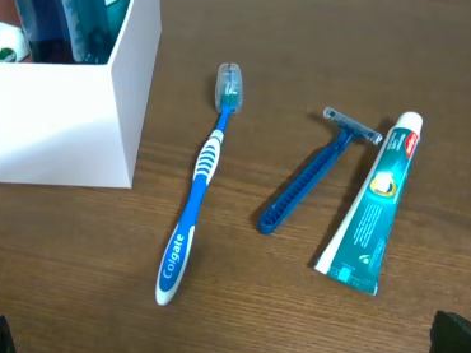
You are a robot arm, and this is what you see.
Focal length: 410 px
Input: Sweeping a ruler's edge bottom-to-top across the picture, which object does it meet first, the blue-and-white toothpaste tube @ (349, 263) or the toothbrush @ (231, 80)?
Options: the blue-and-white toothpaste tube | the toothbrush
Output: the blue-and-white toothpaste tube
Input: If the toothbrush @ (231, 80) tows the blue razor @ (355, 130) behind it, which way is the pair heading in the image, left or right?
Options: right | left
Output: left
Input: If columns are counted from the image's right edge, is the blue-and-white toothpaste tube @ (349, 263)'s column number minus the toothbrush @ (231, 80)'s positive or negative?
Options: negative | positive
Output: negative
